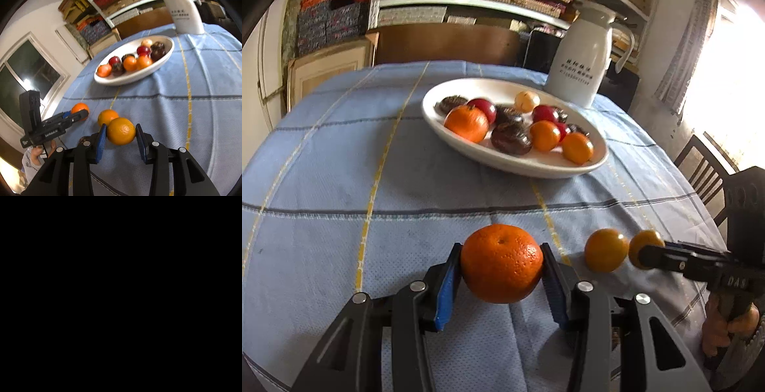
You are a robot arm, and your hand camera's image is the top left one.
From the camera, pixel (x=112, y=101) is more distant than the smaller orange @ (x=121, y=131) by 110mm.
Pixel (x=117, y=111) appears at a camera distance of 183mm.
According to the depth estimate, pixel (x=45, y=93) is 1080mm from the camera.
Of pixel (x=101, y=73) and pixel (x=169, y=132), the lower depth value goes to pixel (x=169, y=132).
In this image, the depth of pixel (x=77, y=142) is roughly 190mm.
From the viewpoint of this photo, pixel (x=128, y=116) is 162mm away.
